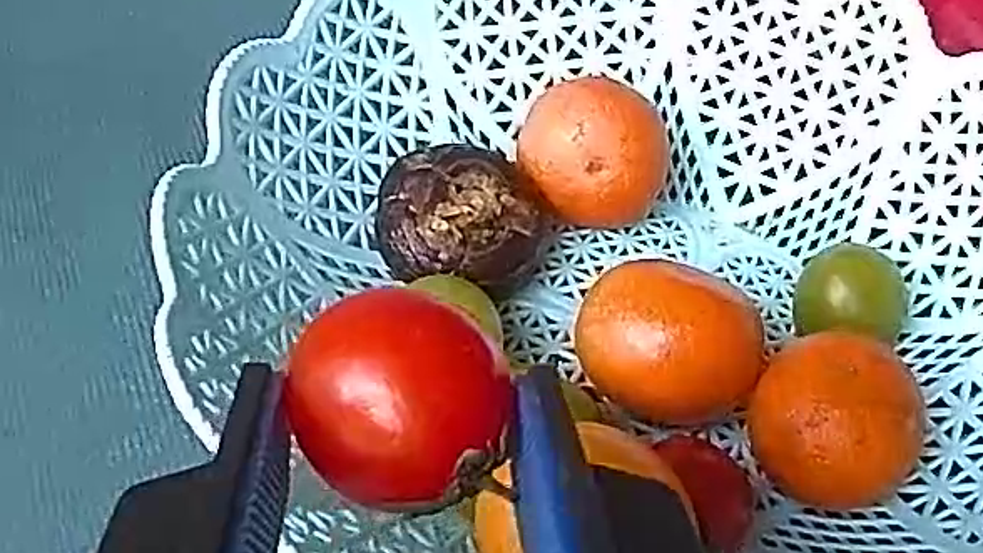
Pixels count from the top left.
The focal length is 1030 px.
Measured across, the red tomato located at (398,385) comes to 1.0 inches.
Seen from the camera, of the light blue lattice basket and the red tomato located at (398,385) the further one is the light blue lattice basket.
From the red tomato located at (398,385) to the light blue lattice basket located at (816,112) it is 7.9 inches.
